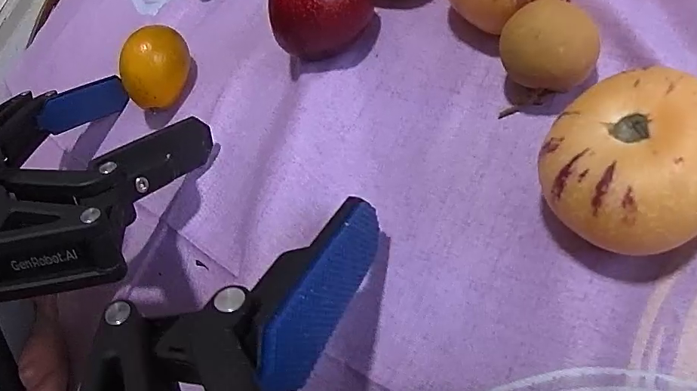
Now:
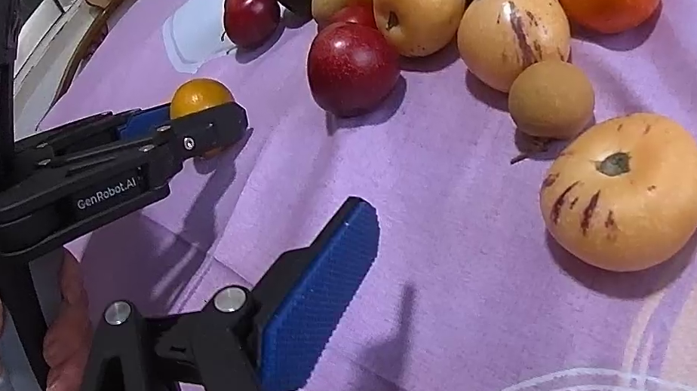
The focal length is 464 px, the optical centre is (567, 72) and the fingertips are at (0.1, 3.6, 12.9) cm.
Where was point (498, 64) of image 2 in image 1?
[487, 1]
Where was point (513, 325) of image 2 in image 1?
[508, 317]
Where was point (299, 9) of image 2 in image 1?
out of view
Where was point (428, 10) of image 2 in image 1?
out of view
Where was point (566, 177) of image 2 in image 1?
[572, 143]
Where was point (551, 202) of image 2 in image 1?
[553, 172]
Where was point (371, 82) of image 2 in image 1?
[340, 20]
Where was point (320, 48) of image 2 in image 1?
out of view
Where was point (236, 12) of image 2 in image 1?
out of view
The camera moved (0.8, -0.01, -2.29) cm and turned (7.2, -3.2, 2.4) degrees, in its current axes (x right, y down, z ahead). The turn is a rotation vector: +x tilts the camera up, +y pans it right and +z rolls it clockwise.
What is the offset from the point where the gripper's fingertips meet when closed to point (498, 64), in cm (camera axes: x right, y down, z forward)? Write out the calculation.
Match in image 1: (487, 1)
Lens distortion: small
Corrected for the turn = (487, 1) rotated by (-7.2, 3.2, -2.4) degrees = (513, 63)
Shift in x = 513 - 498 = 15 px
Pixels from centre = 513 - 567 = -54 px
Depth = (focal length * move right - pixels from centre * move ahead) / shift = (464 * 0.8 - (-54) * (-2.29)) / 15 = (371.2 - 123.66) / 15 = 247.54 / 15 = 16.5 cm
Right of the camera = (x - centre x) * depth / focal length = (498 - 567) * 16.5 / 464 = -2.5 cm
Down from the camera = (y - centre y) * depth / focal length = (64 - 72) * 16.5 / 464 = -0.3 cm
From the fingertips = (right, down, depth) - fingertips = (-2.5, -0.3, 16.5) - (0.1, 3.6, 12.9) = (-2.6, -3.9, 3.6) cm
Between the fingers? no
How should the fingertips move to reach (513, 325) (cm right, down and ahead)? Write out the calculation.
Match in image 1: (508, 317)
Lens distortion: too large to triangulate
Estimated depth ≈ 11.9 cm
Right of the camera ≈ -1.6 cm
Down from the camera ≈ 7.3 cm
From the fingertips = (right, down, depth) - fingertips = (-1.6, 7.3, 11.9) - (0.1, 3.6, 12.9) = (-1.7, 3.7, -1.0) cm
Between the fingers? no
